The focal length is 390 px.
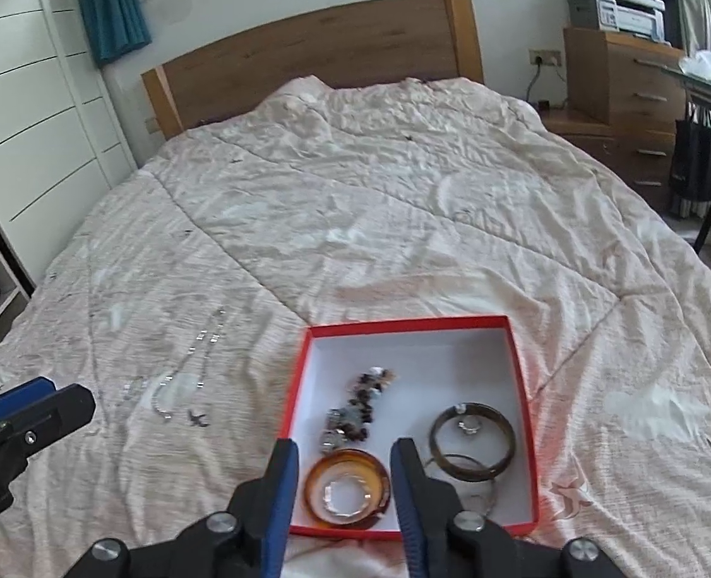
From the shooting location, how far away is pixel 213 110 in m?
1.666

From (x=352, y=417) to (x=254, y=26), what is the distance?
71.73 inches

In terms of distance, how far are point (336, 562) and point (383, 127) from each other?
107.7cm

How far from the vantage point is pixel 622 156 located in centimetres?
133.5

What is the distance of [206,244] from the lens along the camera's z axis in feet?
2.275

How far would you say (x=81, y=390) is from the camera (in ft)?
0.435

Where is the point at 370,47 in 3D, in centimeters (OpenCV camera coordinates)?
(7.2, -108.5, 148.9)

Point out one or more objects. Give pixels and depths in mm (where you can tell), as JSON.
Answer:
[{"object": "silver chain necklace", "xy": [165, 381]}, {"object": "dark bangle", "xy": [470, 429]}, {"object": "beaded bracelet", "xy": [366, 400]}, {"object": "red box", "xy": [524, 422], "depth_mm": 286}, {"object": "amber bangle", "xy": [347, 486]}]

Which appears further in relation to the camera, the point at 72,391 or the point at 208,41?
the point at 208,41

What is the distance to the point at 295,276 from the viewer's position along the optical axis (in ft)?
1.782

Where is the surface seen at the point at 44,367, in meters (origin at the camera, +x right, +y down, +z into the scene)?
(-0.558, 0.116, 0.520)

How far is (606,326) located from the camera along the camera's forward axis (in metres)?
0.356

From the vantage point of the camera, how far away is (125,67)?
1.532 m

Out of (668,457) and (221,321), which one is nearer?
(668,457)

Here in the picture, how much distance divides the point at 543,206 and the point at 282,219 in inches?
18.23

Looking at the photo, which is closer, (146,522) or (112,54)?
(146,522)

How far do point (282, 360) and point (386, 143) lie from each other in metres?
0.737

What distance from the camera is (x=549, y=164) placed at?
706 mm
